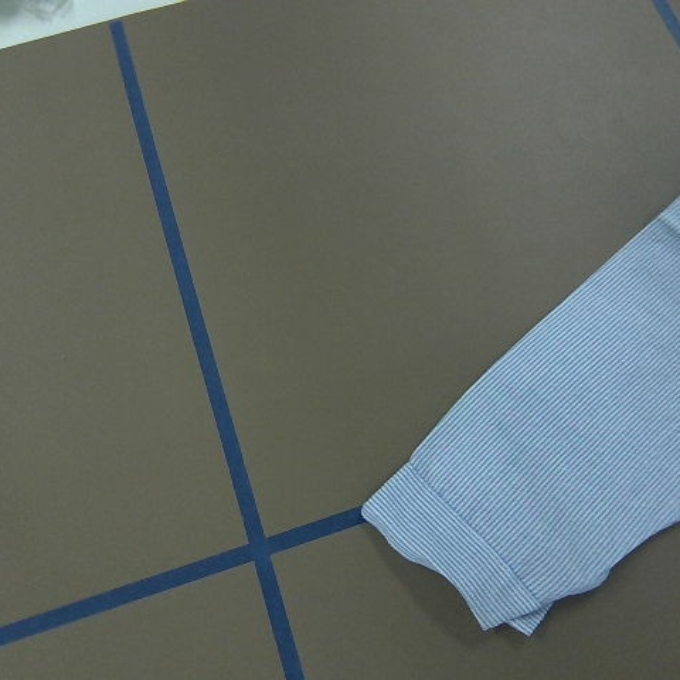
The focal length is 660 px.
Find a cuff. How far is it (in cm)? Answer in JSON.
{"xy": [414, 517], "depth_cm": 38.1}
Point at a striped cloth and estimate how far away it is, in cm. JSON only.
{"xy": [643, 404], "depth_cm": 40.4}
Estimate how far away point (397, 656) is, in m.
0.365
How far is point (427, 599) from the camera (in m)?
0.374
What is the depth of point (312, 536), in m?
0.384
